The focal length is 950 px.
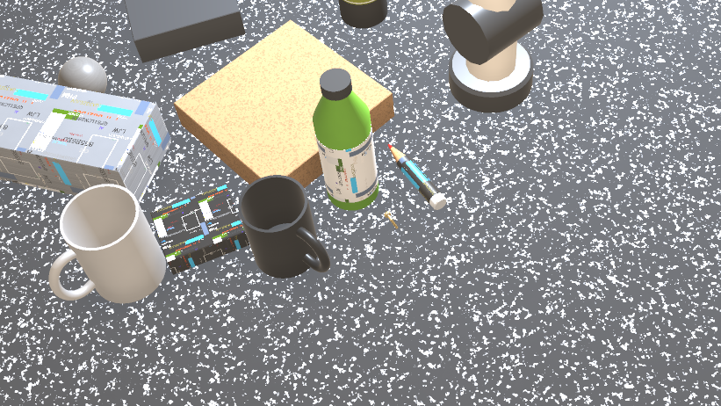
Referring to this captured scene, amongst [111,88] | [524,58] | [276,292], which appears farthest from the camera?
[111,88]

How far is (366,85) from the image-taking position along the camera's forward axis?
107.1 centimetres

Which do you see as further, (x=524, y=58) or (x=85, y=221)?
(x=524, y=58)

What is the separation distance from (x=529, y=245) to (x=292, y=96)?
0.31m

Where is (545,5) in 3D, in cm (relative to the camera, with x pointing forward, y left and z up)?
(117.6, -23.0, 24.5)

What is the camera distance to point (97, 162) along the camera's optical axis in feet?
3.30

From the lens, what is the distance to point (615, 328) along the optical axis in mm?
917

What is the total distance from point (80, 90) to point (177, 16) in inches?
6.66

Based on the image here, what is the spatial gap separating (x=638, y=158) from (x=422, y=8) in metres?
0.34

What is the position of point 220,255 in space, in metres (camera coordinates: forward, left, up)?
(1.004, 0.148, -0.055)

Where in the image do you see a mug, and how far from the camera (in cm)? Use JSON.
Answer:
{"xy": [288, 242], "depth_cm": 93.1}

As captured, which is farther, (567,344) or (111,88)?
(111,88)

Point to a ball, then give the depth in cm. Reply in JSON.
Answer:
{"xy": [82, 75], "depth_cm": 110.7}

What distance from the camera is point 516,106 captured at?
3.566 ft

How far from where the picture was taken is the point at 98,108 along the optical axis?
1050 mm

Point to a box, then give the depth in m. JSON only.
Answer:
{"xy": [62, 136], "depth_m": 1.031}

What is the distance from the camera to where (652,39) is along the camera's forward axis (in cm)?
112.8

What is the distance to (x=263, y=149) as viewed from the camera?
3.383ft

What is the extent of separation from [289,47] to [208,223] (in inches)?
9.76

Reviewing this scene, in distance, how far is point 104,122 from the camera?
1.04 m
